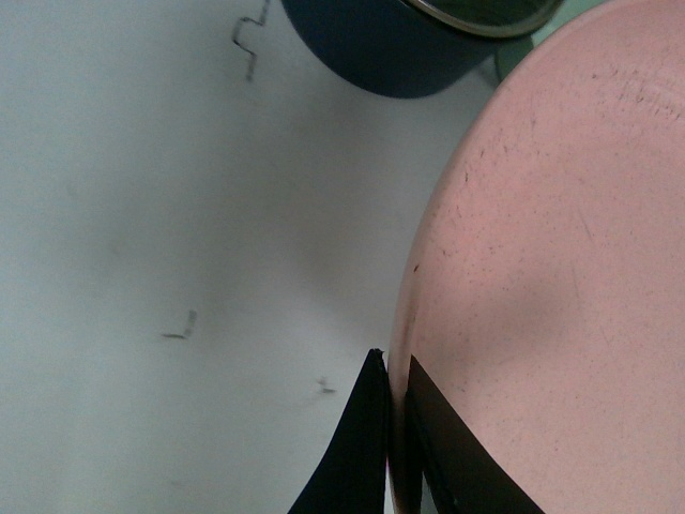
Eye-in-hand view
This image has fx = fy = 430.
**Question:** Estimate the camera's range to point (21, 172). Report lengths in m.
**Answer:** 0.204

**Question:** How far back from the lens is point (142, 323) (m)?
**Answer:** 0.214

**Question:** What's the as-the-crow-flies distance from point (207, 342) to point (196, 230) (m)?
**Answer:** 0.060

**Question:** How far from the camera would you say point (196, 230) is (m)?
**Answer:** 0.231

